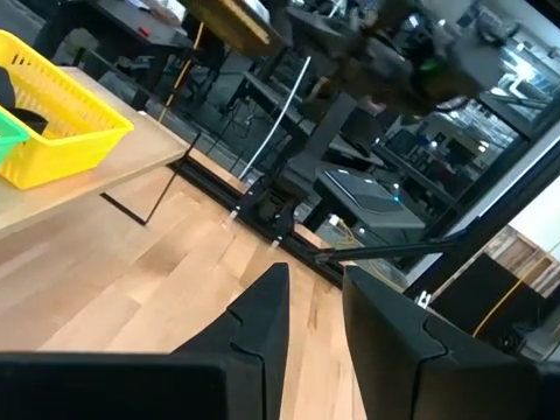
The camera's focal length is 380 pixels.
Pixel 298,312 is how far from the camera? 0.680 m
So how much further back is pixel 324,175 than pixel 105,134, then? 0.915 m
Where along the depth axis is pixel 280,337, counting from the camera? 0.078 m
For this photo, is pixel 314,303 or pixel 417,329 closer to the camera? Pixel 417,329
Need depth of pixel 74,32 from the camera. 2.303 m
